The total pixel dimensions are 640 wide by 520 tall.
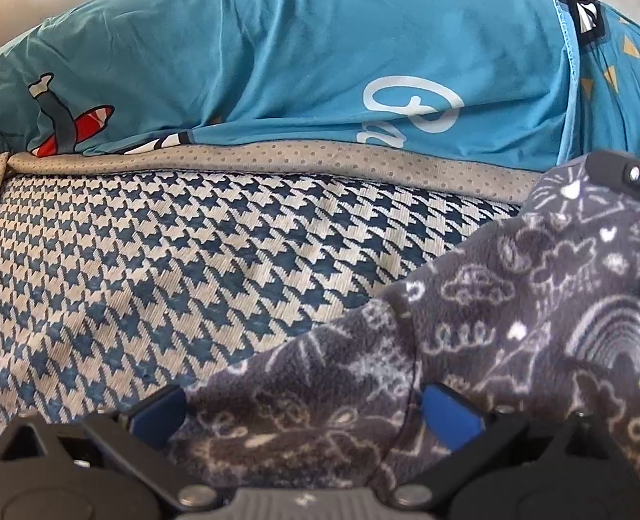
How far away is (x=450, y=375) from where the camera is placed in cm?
13.8

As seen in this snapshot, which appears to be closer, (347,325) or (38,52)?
(347,325)

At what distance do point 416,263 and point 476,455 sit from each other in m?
0.154

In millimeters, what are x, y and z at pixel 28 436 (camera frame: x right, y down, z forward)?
(-74, 42, 63)

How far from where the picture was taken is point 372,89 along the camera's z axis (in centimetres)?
26.7

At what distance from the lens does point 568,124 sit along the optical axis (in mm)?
226

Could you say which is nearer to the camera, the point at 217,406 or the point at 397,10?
the point at 217,406

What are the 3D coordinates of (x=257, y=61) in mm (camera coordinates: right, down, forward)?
(-50, -168, 272)

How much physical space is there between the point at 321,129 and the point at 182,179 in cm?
12.2

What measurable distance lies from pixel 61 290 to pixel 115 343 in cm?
7.5

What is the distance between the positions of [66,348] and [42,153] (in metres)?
0.312

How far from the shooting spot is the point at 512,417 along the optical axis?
0.082 m

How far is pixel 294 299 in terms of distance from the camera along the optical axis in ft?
0.657

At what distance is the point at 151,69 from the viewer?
290mm

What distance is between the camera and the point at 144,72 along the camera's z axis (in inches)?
11.49

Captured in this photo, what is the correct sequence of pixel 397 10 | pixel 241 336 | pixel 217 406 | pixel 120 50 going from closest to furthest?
pixel 217 406 < pixel 241 336 < pixel 397 10 < pixel 120 50

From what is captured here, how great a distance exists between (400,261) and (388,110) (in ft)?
0.425

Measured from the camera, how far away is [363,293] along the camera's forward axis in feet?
0.644

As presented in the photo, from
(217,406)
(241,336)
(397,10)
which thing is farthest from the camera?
(397,10)

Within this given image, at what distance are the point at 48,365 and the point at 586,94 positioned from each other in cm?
42.3

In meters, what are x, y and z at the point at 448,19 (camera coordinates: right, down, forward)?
(0.097, -0.184, 0.220)

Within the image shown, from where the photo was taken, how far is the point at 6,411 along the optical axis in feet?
0.487

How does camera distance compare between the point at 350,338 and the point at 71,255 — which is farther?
the point at 71,255
